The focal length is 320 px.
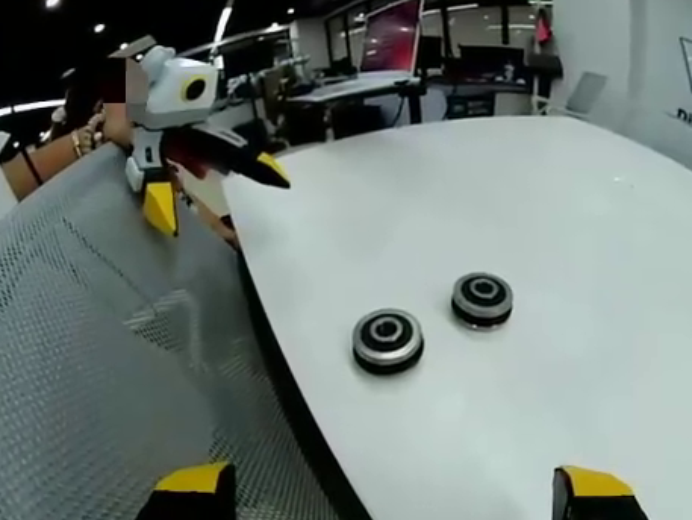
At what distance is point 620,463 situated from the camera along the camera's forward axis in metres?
0.10

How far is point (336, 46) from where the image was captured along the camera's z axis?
4.06 meters

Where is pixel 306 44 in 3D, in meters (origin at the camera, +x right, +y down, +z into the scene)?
(-0.714, -3.261, 4.028)

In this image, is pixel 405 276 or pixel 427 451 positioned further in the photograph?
pixel 405 276

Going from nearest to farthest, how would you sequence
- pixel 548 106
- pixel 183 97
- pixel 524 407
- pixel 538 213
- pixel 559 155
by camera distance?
pixel 524 407 → pixel 183 97 → pixel 538 213 → pixel 559 155 → pixel 548 106

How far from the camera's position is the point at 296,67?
360.5 cm

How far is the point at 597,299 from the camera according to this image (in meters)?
0.20

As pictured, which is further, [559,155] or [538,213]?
[559,155]

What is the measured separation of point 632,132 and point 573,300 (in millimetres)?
1941

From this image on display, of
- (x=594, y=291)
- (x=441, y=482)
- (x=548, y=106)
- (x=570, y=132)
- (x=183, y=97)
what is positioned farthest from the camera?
(x=548, y=106)

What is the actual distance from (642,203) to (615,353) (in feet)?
1.15

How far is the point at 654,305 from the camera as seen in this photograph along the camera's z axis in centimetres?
17.9

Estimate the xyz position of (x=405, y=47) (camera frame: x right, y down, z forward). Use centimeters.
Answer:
(11.8, -52.6, 65.1)

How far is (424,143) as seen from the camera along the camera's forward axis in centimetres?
56.8

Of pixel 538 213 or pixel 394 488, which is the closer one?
pixel 394 488

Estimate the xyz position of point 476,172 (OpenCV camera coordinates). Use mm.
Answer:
(181, -132, 424)

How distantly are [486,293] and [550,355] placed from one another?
6.1cm

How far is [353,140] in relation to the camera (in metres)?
0.64

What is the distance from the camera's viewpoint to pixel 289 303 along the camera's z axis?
0.25 m

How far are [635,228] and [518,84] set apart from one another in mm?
2320

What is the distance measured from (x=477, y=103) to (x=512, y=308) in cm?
222.4

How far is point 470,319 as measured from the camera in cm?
19.4

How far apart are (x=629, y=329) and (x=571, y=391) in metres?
0.09
